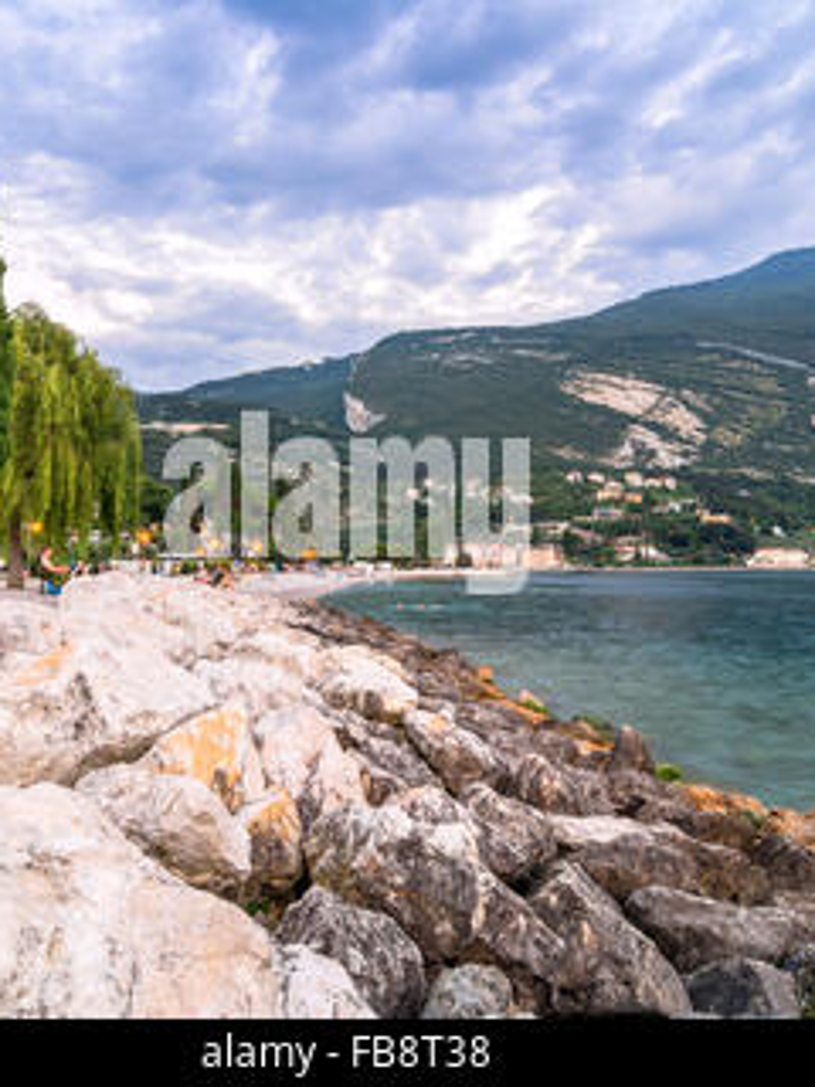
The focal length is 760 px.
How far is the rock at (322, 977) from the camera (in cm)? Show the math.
Endpoints: (282, 1012), (376, 1012)
Actual size ≈ 36.8 cm
Size in the image = 376 − 282 = 94 px
Distance = focal length × actual size ÷ size in the image = 760 × 36.8 ÷ 94 = 297.5 cm
